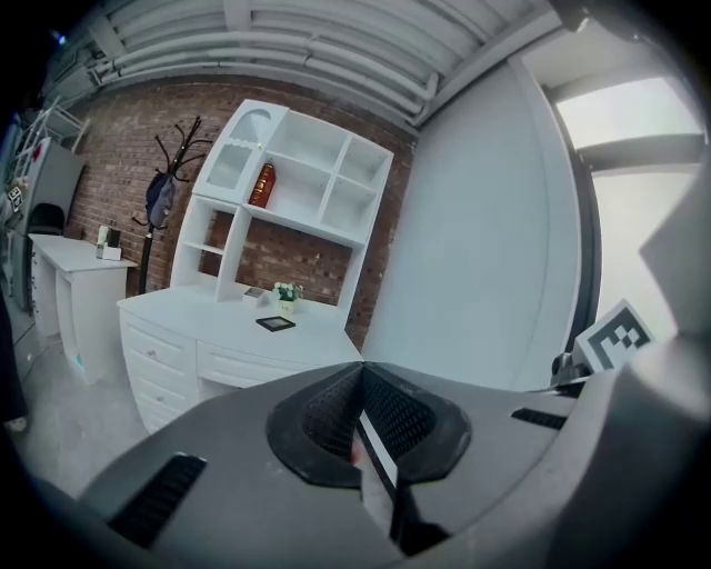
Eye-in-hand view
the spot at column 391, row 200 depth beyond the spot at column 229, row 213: 37 centimetres
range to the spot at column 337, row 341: 75 centimetres
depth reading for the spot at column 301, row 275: 111 centimetres
